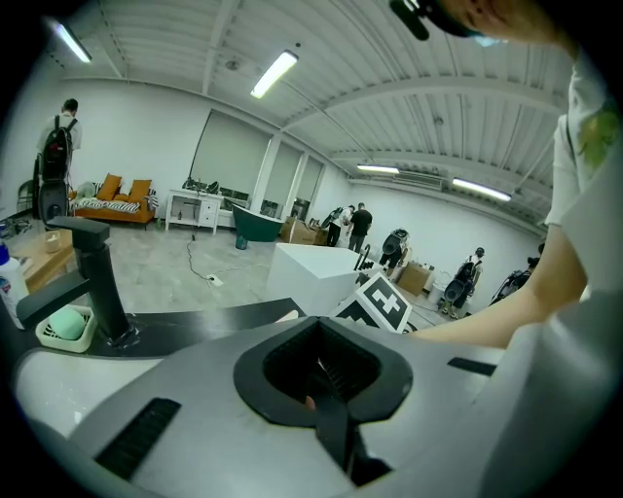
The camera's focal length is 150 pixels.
The point at [328, 307] lies at roughly 1.32 m from the camera.
The vector from the point at [423, 299] to the point at [292, 175] has a length of 4.64 m.
Of the pair the point at [210, 143] and the point at [423, 299], the one farther out is the point at [423, 299].
Comparing how far the point at [229, 192] and the point at [292, 175] are from the camera, the nearer is the point at [229, 192].
